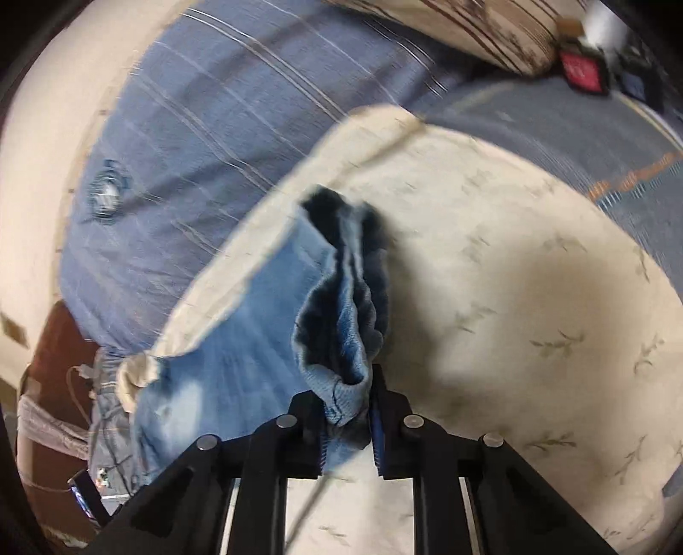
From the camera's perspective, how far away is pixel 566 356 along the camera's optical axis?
95 millimetres

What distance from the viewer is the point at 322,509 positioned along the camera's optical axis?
146 millimetres

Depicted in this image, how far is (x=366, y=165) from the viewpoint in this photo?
0.825 ft

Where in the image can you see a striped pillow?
[470,25]

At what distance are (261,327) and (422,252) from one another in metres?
0.148

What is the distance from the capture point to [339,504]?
0.141 m

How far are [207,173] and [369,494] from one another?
0.472m

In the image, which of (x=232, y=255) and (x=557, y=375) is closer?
(x=557, y=375)

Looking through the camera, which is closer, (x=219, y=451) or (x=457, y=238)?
(x=219, y=451)

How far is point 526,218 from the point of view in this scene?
0.135 meters

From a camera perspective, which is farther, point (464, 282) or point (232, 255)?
point (232, 255)

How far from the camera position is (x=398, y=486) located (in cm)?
12.5

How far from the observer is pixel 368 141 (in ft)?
0.844

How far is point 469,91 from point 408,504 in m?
0.458

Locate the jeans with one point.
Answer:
(342, 333)

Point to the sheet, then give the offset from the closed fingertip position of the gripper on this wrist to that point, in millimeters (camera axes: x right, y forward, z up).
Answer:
(533,319), offset (99, -16, 26)

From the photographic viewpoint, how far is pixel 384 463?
0.222 feet

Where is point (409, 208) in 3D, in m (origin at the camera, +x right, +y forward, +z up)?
(0.051, 0.197, 0.073)

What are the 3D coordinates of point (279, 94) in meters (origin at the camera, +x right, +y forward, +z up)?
(-0.102, 0.299, 0.316)

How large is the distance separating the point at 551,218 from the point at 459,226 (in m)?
0.067
